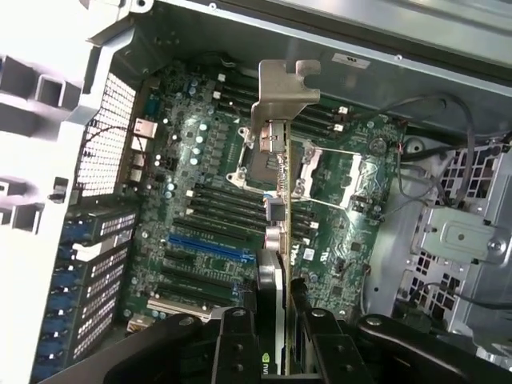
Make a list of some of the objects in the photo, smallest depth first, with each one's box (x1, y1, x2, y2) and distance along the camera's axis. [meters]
- black cable: [348, 94, 447, 123], 0.273 m
- black cable: [409, 282, 512, 310], 0.308 m
- black memory slot: [221, 93, 333, 130], 0.367 m
- black memory slot: [221, 83, 334, 120], 0.371 m
- black memory slot: [173, 218, 247, 242], 0.371 m
- green motherboard: [119, 62, 403, 321], 0.372 m
- black memory slot: [217, 101, 331, 137], 0.373 m
- black memory slot: [195, 184, 262, 205], 0.376 m
- blue expansion slot: [168, 234, 254, 262], 0.377 m
- black memory slot: [190, 211, 265, 234], 0.378 m
- black memory slot: [190, 198, 266, 222], 0.378 m
- black memory slot: [194, 206, 266, 229], 0.378 m
- black memory slot: [157, 283, 233, 306], 0.382 m
- black memory slot: [160, 266, 232, 295], 0.382 m
- black cable: [402, 146, 464, 162], 0.390 m

